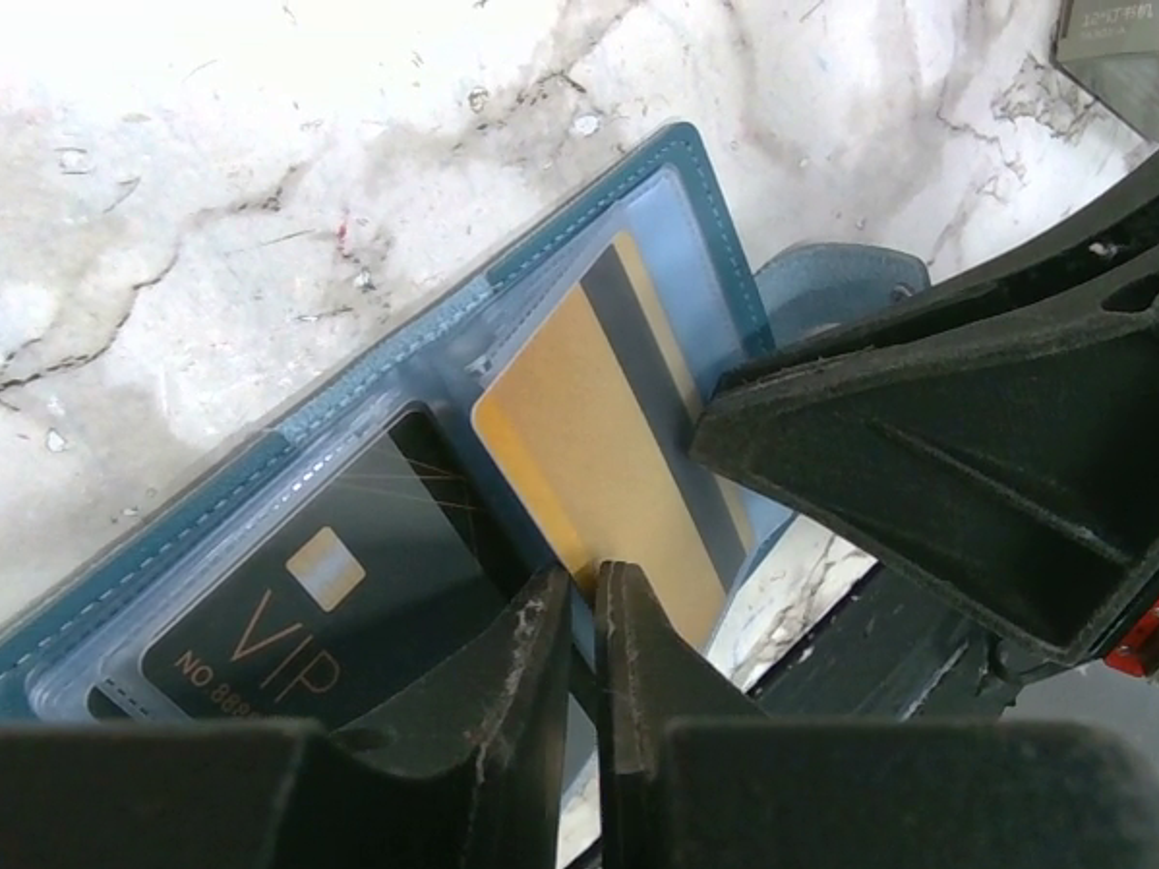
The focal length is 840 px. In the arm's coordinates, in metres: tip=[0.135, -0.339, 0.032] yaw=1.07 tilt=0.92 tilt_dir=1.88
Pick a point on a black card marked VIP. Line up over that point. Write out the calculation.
Black card marked VIP: at (380, 579)
Spot straight below the gripper: (521, 550)
Gap right in the picture ~ -0.036 m
Gap up in the picture ~ 0.007 m (as if seen from straight overhead; perspective puts the point's pixel below the landing spot)
Picture right, in the arm's axes = (cos(yaw), sin(yaw)) = (cos(1.07), sin(1.07)) = (0.480, 0.877)
Picture up, in the arm's axes = (-sin(yaw), cos(yaw)) = (-0.877, 0.480)
Move = gap right * picture right + gap up * picture up = -0.036 * (0.480, 0.877) + 0.007 * (-0.877, 0.480) = (-0.023, -0.028) m
Target = tip + move = (0.135, -0.339) + (-0.023, -0.028) = (0.112, -0.367) m
Distance to move = sqrt((-0.023)**2 + (-0.028)**2) = 0.036 m
Lined up before the move (within 0.02 m)? 0.036 >= 0.02, so no
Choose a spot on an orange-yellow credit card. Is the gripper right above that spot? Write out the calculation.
Orange-yellow credit card: at (585, 407)
Spot straight below the gripper: (521, 550)
Gap right in the picture ~ 0.004 m
Gap up in the picture ~ 0.030 m
Picture right, in the arm's axes = (cos(yaw), sin(yaw)) = (cos(1.07), sin(1.07)) = (0.480, 0.877)
Picture up, in the arm's axes = (-sin(yaw), cos(yaw)) = (-0.877, 0.480)
Move = gap right * picture right + gap up * picture up = 0.004 * (0.480, 0.877) + 0.030 * (-0.877, 0.480) = (-0.024, 0.018) m
Target = tip + move = (0.135, -0.339) + (-0.024, 0.018) = (0.111, -0.321) m
Distance to move = sqrt((-0.024)**2 + 0.018**2) = 0.030 m
Lined up (within 0.02 m)? 0.030 >= 0.02, so no
